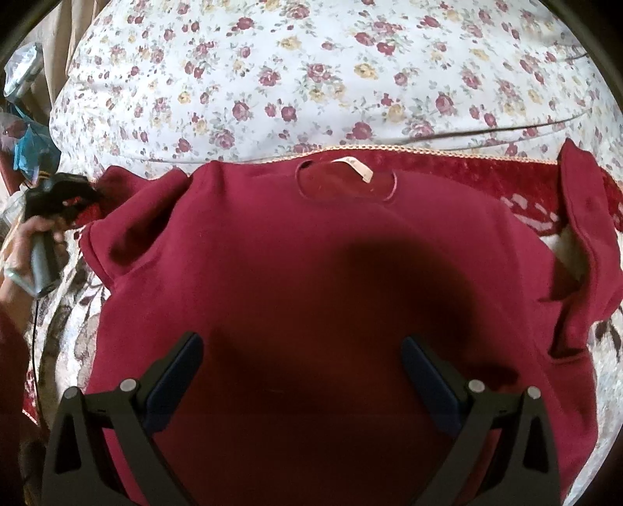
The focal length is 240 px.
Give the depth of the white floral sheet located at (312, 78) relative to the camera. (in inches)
8.7
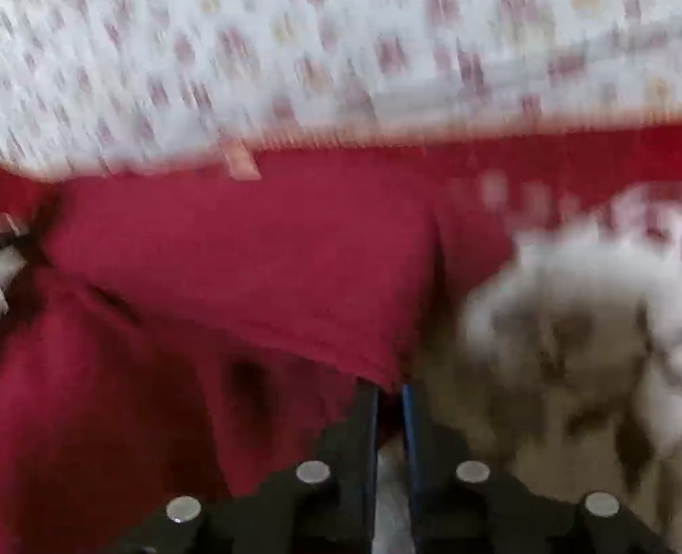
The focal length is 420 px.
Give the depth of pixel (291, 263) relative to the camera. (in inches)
7.4
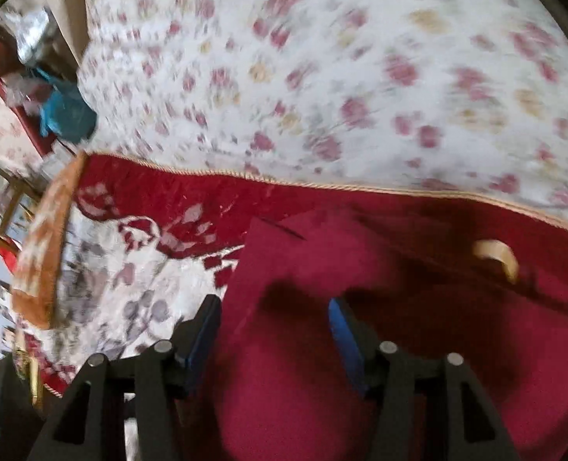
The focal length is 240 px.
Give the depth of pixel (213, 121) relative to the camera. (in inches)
10.6
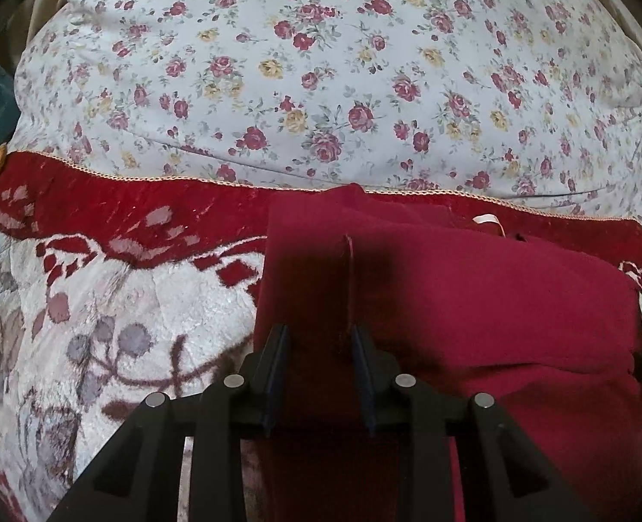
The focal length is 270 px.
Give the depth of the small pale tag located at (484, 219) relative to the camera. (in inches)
8.6
